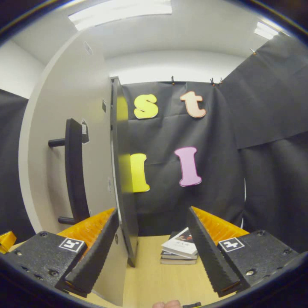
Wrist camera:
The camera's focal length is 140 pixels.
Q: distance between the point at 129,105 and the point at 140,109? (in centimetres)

9.6

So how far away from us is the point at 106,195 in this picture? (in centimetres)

33.1

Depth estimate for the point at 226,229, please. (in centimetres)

8.5

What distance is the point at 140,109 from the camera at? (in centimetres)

98.7

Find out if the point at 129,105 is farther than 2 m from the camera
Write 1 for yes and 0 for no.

0

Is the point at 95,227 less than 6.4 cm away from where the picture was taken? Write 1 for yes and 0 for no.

0

